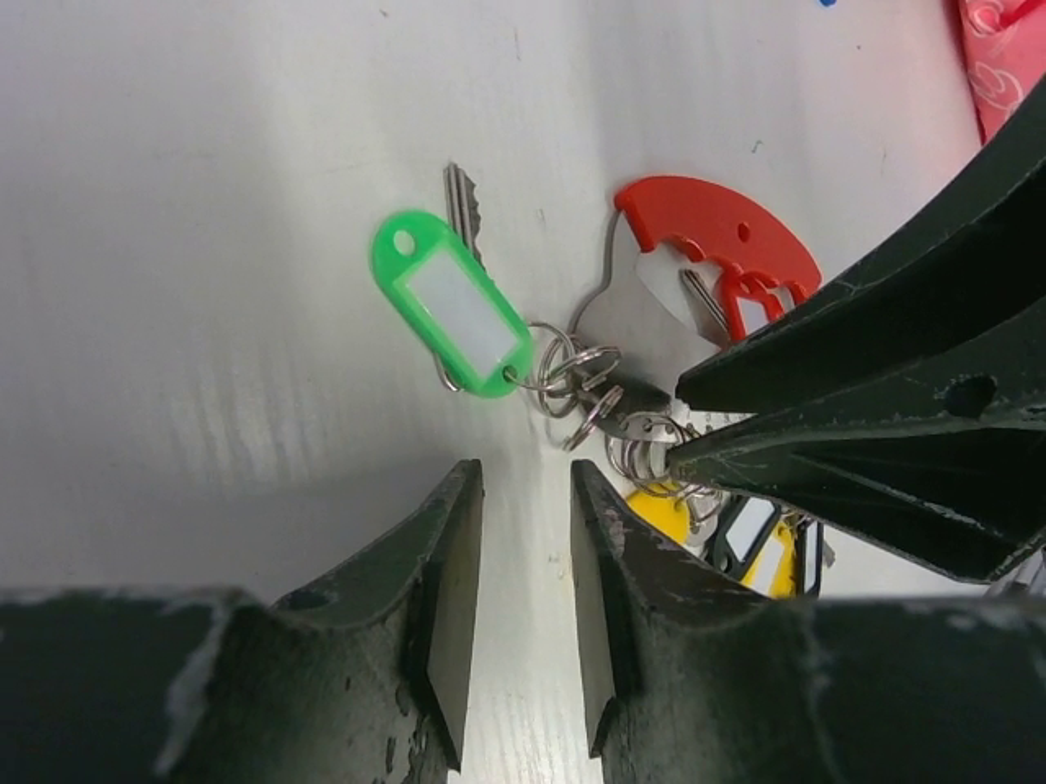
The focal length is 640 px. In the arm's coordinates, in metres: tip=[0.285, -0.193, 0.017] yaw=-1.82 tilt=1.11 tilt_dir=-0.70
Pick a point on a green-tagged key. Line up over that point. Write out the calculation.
Green-tagged key: at (427, 273)
Going straight down, the gripper lands at: (493, 471)
Gap right in the image: about -0.022 m
Gap up in the image: about 0.046 m
Image right, in the arm's axes = (cos(yaw), sin(yaw)) = (cos(-1.82), sin(-1.82)) = (-0.247, -0.969)
Image up, in the arm's axes = (-sin(yaw), cos(yaw)) = (0.969, -0.247)
Move = gap right * image right + gap up * image up = -0.022 * (-0.247, -0.969) + 0.046 * (0.969, -0.247) = (0.050, 0.010) m
Target = tip + move = (0.285, -0.193) + (0.050, 0.010) = (0.335, -0.183) m
Length of the move = sqrt(0.050^2 + 0.010^2) = 0.051 m
Lined up before moving (within 0.02 m)? 0.051 >= 0.02, so no
